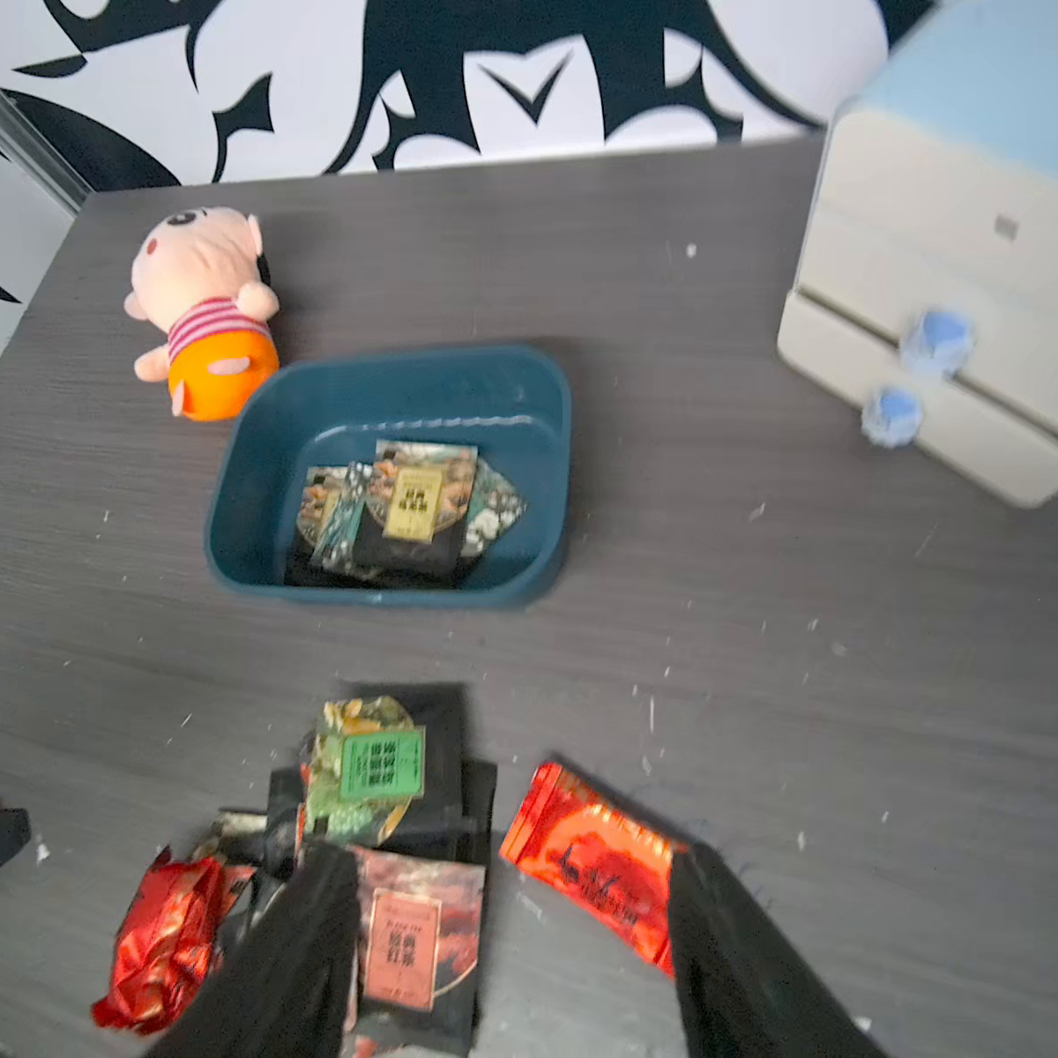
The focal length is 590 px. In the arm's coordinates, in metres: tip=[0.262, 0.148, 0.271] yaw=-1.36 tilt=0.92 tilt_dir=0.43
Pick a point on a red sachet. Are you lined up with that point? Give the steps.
Red sachet: at (574, 843)
Going straight down, the gripper lands at: (663, 838)
Offset right in the picture ≈ -0.048 m
Offset up in the picture ≈ -0.003 m
Picture right, in the arm's axes = (cos(yaw), sin(yaw)) = (cos(-1.36), sin(-1.36)) = (0.209, -0.978)
Picture up, in the arm's axes = (-sin(yaw), cos(yaw)) = (0.978, 0.209)
Move = offset right · picture right + offset up · picture up = -0.048 · (0.209, -0.978) + (-0.003) · (0.978, 0.209) = (-0.013, 0.046) m
Goal = tip + move = (0.262, 0.148) + (-0.013, 0.046) = (0.249, 0.194) m
Length of the move = √((-0.013)² + 0.046²) = 0.048 m
Lined up (within 0.02 m)? 0.048 ≥ 0.02, so no
